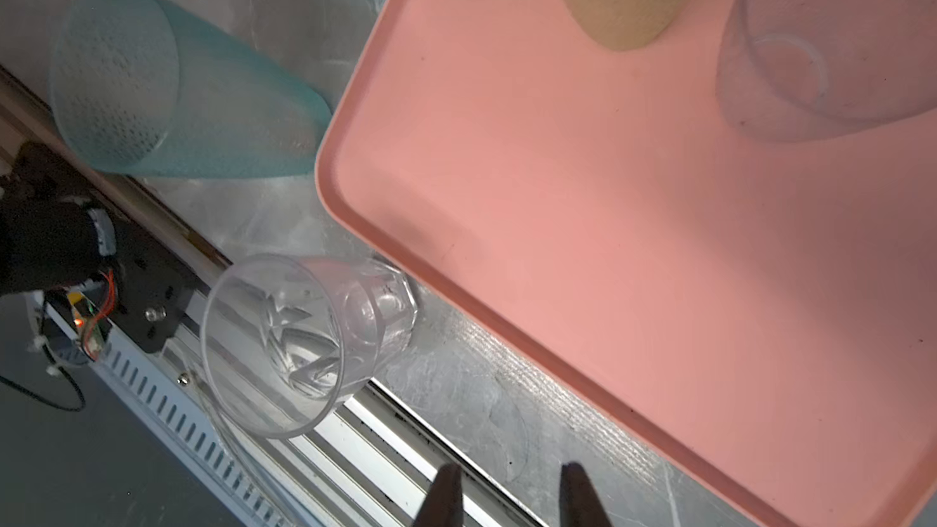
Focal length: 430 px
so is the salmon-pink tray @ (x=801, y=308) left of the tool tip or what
no
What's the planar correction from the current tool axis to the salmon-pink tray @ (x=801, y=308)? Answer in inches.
5.8 inches to the right, 1.6 inches down
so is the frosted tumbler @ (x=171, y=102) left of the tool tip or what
yes
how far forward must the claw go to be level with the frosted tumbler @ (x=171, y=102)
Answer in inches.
5.0 inches
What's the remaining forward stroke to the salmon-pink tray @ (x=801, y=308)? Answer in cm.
12.8 centimetres
